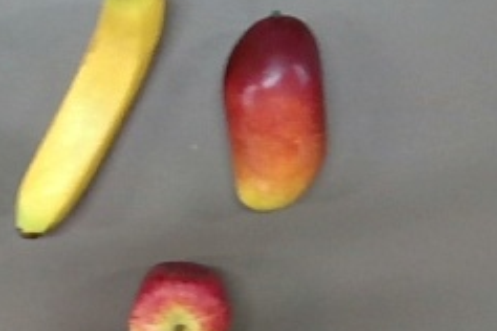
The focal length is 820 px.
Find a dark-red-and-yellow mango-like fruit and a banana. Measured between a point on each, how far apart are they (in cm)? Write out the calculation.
Dark-red-and-yellow mango-like fruit: pixel (271, 76), depth ≈ 48.2 cm
Banana: pixel (126, 32), depth ≈ 49.3 cm
Offset across the image ≈ 9.2 cm
Depth offset = 49.3 - 48.2 = 1.1 cm
Total distance = sqrt(offset across the image^2 + depth offset^2) = sqrt(9.2^2 + 1.1^2) = 9.3 cm
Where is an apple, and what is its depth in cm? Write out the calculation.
Position in the image: (183, 311)
Opposite edges: (131, 316), (229, 316)
Size in the image = 229 - 131 = 98 px
Actual size ≈ 6.3 cm
Distance = focal length * actual size / size in the image = 820 * 6.3 / 98 = 52.7 cm
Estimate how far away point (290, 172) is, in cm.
50.3
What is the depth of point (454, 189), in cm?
55.3
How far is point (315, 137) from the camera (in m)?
0.500
